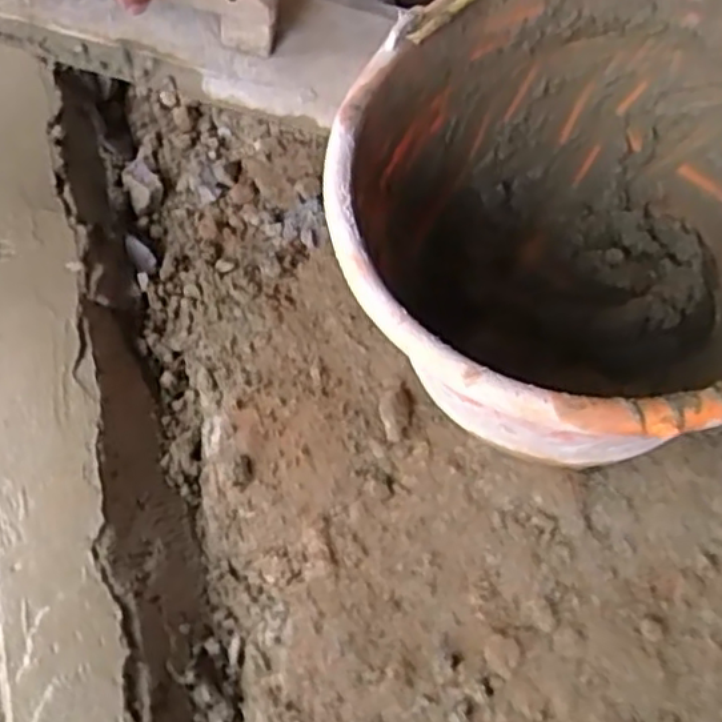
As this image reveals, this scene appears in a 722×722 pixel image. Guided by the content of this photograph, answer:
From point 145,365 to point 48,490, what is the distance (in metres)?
0.128

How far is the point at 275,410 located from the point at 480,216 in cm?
21.0

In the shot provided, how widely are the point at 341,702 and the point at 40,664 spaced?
0.603 ft

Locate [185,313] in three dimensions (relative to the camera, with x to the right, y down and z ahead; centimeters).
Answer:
(-14.1, -4.0, 62.6)

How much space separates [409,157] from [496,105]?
8.1 cm

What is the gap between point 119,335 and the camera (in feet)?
1.987

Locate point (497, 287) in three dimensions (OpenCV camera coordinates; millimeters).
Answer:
(98, -57, 598)

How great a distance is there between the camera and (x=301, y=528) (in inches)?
21.41

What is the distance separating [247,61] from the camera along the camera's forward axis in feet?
1.761

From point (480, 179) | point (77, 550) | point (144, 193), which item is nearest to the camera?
point (77, 550)

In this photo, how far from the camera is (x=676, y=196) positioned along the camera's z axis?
0.584 meters

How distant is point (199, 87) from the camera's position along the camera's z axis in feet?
1.729

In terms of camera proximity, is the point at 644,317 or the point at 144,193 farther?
the point at 144,193

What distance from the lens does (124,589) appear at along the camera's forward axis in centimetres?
51.5

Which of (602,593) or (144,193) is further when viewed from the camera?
(144,193)

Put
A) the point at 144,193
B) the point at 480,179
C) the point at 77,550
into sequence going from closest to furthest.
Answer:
the point at 77,550
the point at 480,179
the point at 144,193

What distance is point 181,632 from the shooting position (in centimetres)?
53.4

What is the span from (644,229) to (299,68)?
0.921 ft

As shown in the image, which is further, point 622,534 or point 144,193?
point 144,193

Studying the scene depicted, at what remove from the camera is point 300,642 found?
1.713ft

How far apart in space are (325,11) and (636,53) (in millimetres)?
220

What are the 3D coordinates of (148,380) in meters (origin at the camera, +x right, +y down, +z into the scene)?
(-0.167, 0.013, 0.616)

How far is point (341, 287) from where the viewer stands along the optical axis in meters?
0.626
